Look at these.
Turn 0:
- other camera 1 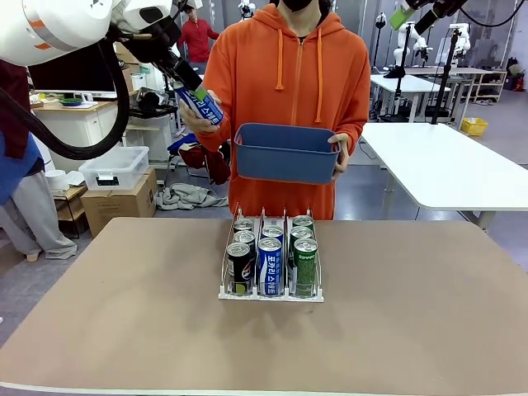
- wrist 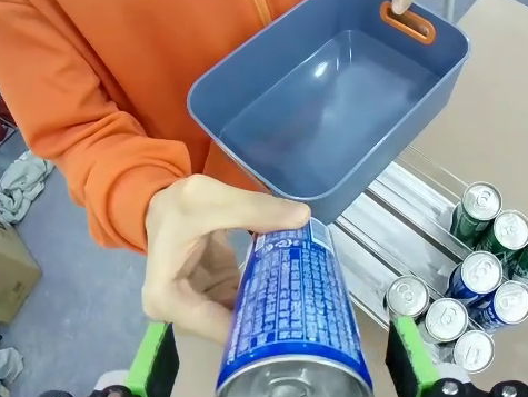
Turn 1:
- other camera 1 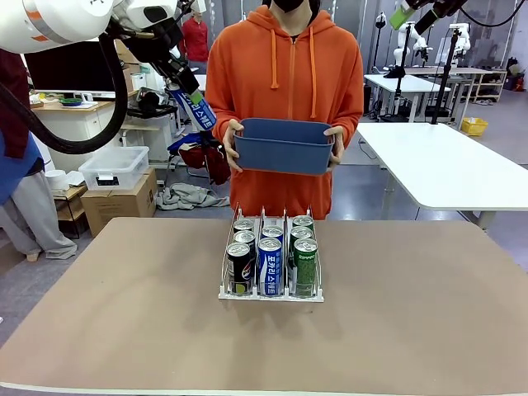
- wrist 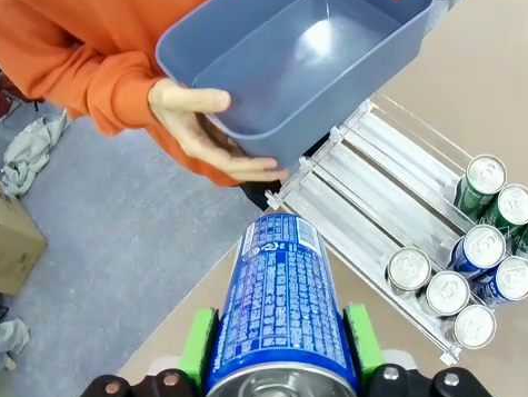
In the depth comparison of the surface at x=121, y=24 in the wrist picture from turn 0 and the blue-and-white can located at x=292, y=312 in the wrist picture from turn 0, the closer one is the blue-and-white can located at x=292, y=312 in the wrist picture from turn 0.
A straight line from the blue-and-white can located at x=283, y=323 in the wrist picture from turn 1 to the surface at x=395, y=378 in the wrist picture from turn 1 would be 1.5 inches long.
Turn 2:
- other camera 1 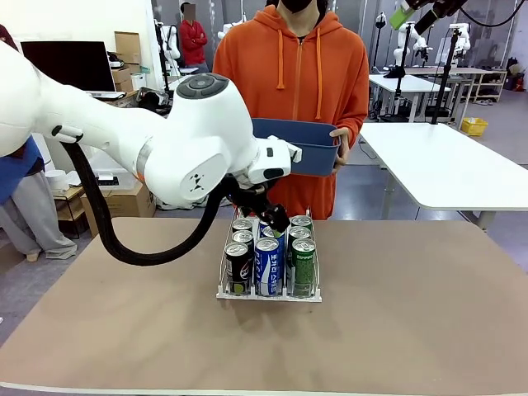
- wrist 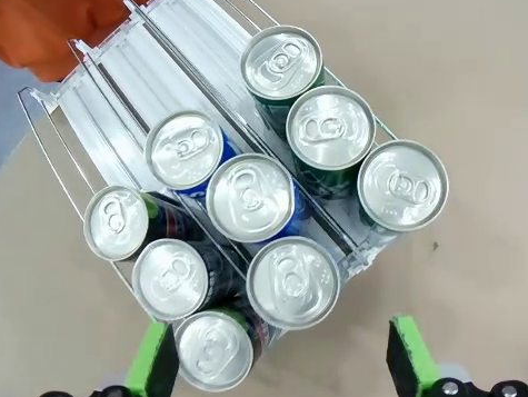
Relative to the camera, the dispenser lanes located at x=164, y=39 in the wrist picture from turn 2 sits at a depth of 16.1 inches.
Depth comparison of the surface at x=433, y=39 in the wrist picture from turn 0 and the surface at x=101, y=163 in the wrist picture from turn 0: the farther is the surface at x=433, y=39 in the wrist picture from turn 0.
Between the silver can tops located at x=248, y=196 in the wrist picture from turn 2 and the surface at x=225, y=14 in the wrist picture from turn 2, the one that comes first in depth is the silver can tops located at x=248, y=196 in the wrist picture from turn 2.
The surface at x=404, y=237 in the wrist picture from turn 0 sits 23.1 inches from the camera.
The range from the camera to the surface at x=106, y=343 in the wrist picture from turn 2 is 15.0 inches.
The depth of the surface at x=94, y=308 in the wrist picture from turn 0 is 66.7 inches.
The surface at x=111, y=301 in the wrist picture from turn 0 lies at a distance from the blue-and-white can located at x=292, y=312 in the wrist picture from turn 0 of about 69.7 inches.
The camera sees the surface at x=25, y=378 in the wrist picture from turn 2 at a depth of 15.5 inches.
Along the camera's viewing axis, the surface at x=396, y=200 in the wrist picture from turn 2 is 8.3 inches out.
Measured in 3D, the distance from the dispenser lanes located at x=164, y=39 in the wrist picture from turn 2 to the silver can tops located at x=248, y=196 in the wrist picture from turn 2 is 10.7 inches.
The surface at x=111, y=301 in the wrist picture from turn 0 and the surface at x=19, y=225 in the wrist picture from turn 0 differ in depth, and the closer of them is the surface at x=111, y=301 in the wrist picture from turn 0.
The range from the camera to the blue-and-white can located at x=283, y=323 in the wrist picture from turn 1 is 4.6 inches.
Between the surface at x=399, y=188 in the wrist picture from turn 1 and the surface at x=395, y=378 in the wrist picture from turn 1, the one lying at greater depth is the surface at x=399, y=188 in the wrist picture from turn 1.
